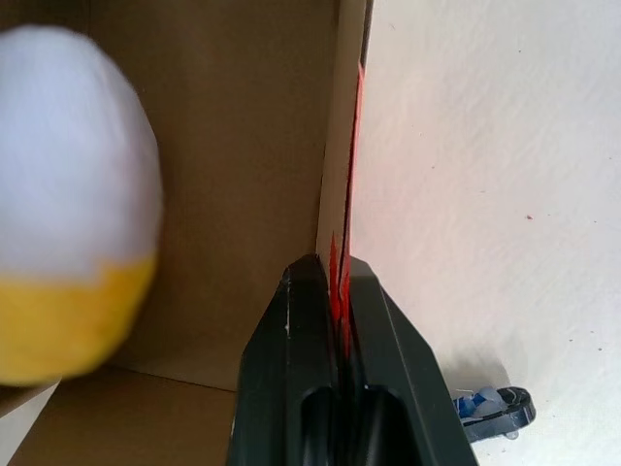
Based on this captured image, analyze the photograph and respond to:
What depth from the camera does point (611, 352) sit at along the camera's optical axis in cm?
14.1

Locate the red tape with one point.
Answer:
(351, 155)

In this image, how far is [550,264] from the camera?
14.1 centimetres

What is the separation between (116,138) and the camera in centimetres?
9.4

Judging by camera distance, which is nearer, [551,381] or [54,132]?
[54,132]

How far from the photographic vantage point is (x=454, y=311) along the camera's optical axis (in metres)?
0.14

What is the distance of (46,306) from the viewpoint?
0.09 m

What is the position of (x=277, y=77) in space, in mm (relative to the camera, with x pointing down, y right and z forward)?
(-52, -9, 126)

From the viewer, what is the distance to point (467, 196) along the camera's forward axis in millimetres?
142

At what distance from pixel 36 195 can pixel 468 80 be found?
142 mm

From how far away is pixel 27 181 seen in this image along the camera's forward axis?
0.273ft

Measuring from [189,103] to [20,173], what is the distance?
2.13 inches

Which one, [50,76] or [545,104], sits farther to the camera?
[545,104]

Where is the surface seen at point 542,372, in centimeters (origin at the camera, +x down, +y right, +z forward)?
(5.3, 9.1, 14.2)

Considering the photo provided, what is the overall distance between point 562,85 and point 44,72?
6.48 inches

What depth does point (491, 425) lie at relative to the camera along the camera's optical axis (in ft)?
0.39

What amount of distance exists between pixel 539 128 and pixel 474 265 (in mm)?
56

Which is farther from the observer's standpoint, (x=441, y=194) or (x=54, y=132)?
(x=441, y=194)
